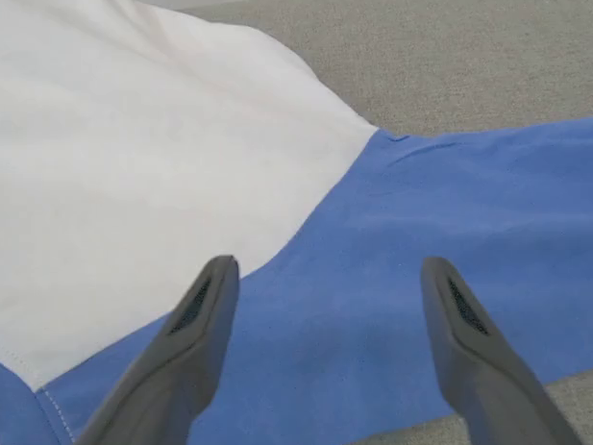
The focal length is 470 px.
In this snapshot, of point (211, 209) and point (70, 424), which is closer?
point (70, 424)

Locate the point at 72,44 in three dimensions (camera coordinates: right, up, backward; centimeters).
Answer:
(-11.7, 9.4, -26.4)

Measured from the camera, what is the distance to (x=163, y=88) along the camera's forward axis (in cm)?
24.7

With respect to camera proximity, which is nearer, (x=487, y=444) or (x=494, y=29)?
(x=487, y=444)

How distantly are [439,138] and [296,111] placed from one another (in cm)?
7.1

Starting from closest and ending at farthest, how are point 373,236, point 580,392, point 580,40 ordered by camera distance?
point 580,392 < point 373,236 < point 580,40

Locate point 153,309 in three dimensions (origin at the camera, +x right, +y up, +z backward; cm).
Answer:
(-5.4, -3.3, -18.5)

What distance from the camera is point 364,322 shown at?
166 millimetres

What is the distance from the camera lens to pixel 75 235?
0.212 meters

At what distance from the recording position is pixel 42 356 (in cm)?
17.8

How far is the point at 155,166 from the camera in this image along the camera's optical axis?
22.6 cm

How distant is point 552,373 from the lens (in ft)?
0.508

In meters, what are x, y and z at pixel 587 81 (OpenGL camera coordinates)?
(0.163, 0.080, -0.254)

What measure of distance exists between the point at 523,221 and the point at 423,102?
3.97 inches

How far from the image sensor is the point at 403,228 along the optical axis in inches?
7.42

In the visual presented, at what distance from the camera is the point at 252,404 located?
0.521 feet

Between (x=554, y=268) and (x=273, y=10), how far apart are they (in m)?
0.276

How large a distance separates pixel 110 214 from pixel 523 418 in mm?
193

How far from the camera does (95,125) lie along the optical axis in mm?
242

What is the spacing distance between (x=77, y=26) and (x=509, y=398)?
11.29 inches

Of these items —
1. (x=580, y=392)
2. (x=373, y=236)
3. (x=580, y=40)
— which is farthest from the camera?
(x=580, y=40)

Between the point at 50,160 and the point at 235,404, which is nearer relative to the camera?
the point at 235,404

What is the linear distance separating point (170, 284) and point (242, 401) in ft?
0.187
